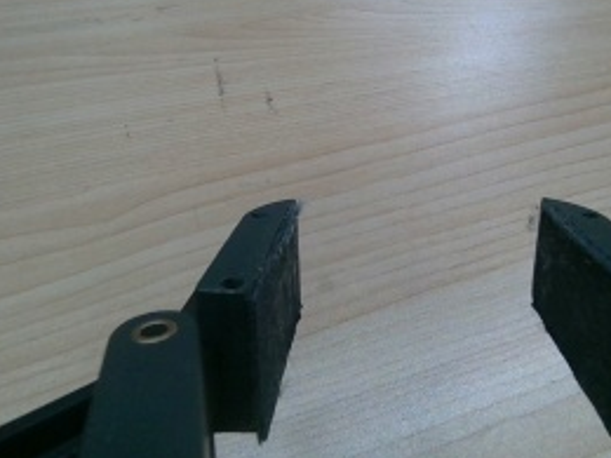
the spot at pixel (x=78, y=88) distance to camera: 25.2 centimeters
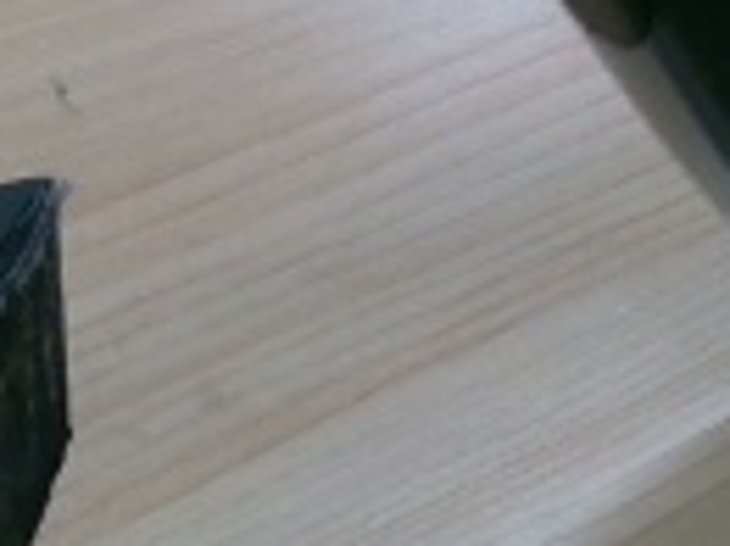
the spot at pixel (x=654, y=264) distance to camera: 26.4 centimeters
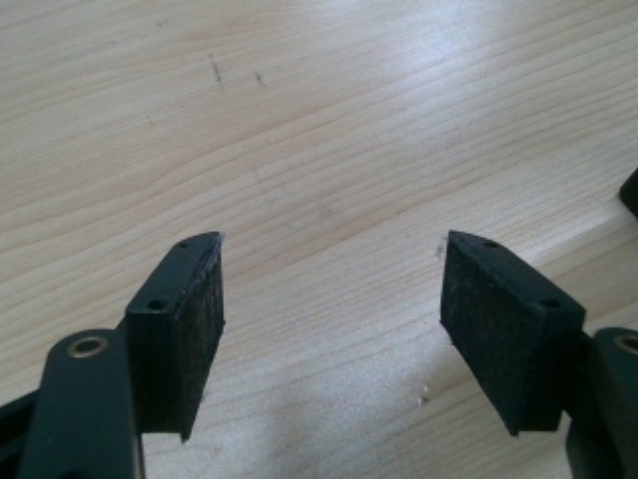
the spot at pixel (x=40, y=82) distance to camera: 25.9 centimeters
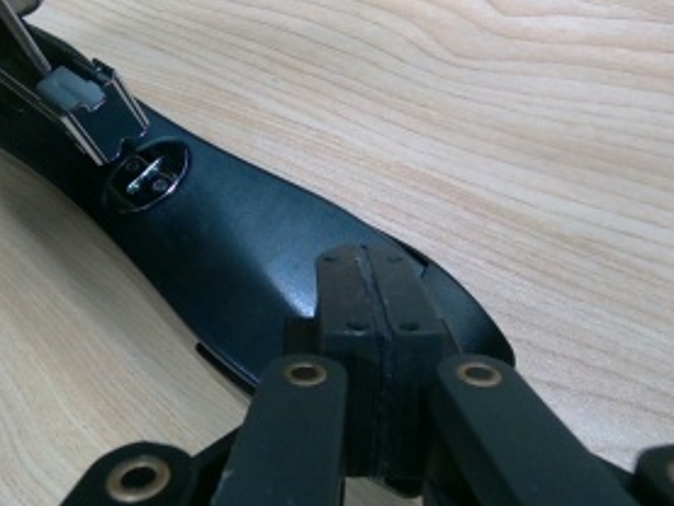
the spot at pixel (x=42, y=105) distance to camera: 13.7 centimeters
